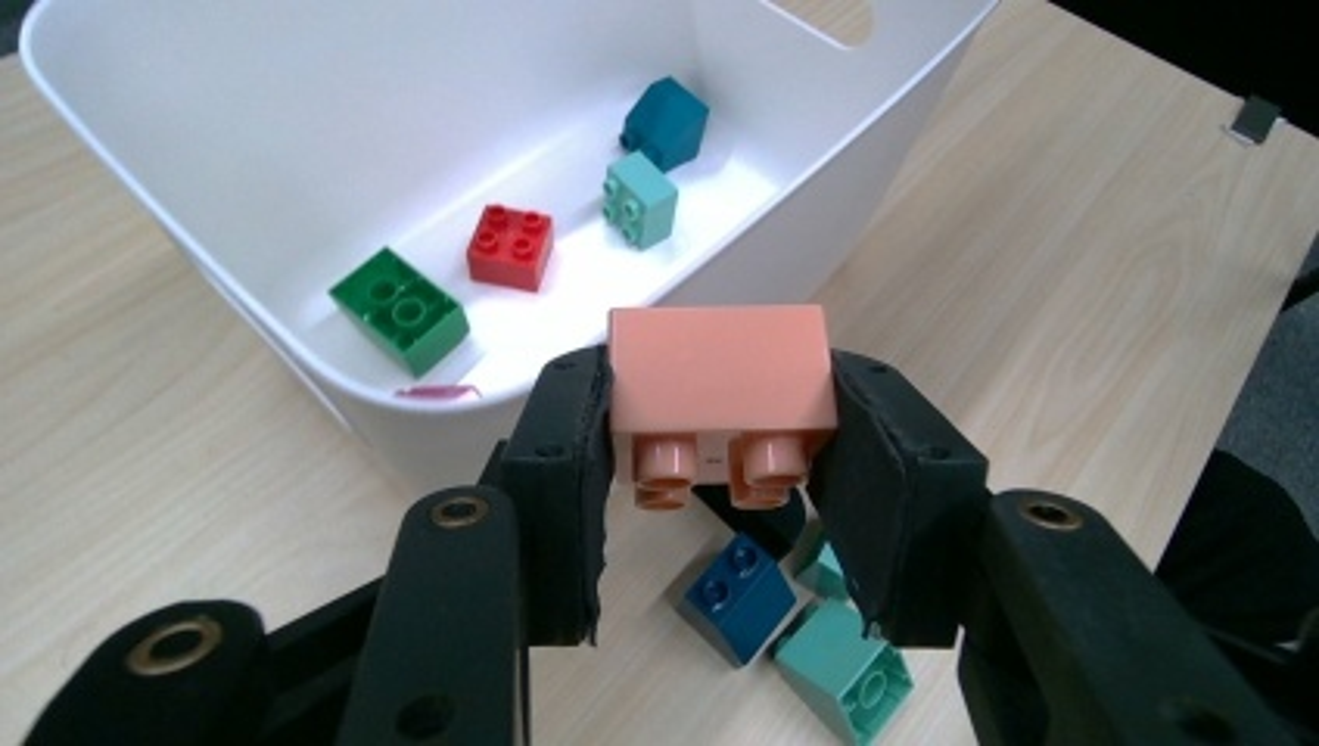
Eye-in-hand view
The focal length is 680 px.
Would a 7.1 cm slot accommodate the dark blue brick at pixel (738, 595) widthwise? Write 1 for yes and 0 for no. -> 1
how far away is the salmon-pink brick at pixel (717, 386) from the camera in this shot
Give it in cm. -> 8.4 cm
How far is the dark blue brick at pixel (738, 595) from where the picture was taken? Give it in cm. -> 23.3 cm
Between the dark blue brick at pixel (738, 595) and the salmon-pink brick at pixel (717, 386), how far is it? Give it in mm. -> 168 mm
